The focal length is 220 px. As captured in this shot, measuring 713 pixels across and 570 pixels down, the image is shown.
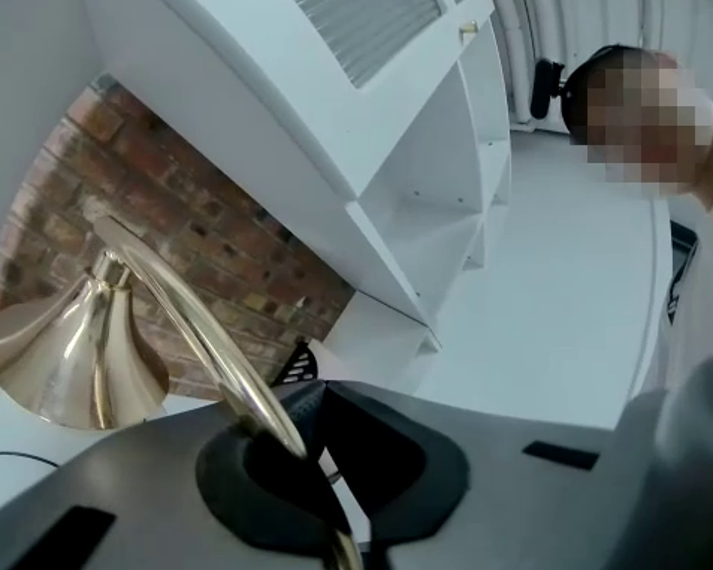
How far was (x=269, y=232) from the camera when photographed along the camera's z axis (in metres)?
0.474

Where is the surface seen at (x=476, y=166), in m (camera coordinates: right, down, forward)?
(0.261, -0.246, 0.427)

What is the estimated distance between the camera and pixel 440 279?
539mm

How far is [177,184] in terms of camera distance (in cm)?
29.6

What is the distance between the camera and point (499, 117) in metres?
0.533

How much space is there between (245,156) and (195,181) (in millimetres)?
209

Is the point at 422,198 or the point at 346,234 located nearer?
the point at 346,234

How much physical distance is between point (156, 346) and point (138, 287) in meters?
0.139

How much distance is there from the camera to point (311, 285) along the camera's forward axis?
0.635 meters

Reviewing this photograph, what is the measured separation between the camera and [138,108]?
194 mm

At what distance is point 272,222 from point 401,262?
0.341 metres

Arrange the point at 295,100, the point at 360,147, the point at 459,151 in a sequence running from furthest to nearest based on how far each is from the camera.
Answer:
1. the point at 459,151
2. the point at 360,147
3. the point at 295,100

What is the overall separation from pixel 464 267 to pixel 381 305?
0.400 metres

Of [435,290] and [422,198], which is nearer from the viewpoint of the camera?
[435,290]

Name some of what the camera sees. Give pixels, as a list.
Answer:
- cone shade (76, 356)

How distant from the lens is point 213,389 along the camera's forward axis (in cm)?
50.7

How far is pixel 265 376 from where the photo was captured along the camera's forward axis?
0.635 metres

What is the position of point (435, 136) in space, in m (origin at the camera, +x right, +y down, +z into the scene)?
(0.172, -0.302, 0.409)
